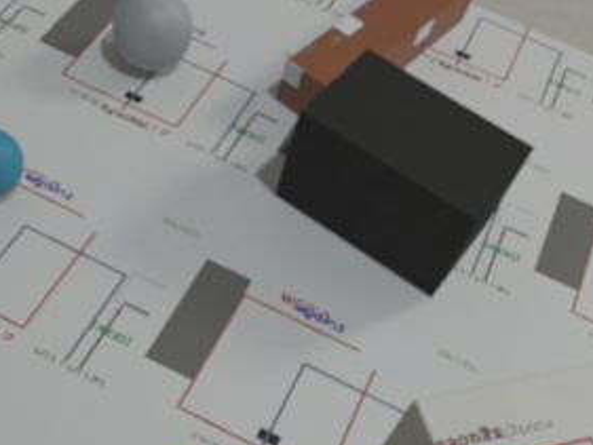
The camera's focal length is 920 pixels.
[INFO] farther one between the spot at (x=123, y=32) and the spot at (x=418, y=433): The spot at (x=123, y=32).
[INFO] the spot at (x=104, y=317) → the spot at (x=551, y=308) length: 28.7cm.
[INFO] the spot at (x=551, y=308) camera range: 60.3cm.
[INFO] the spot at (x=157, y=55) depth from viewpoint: 63.1cm.
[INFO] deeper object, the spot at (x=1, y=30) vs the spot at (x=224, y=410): The spot at (x=1, y=30).
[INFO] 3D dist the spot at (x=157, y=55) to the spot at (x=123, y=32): 2.7cm.
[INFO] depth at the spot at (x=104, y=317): 52.5cm.
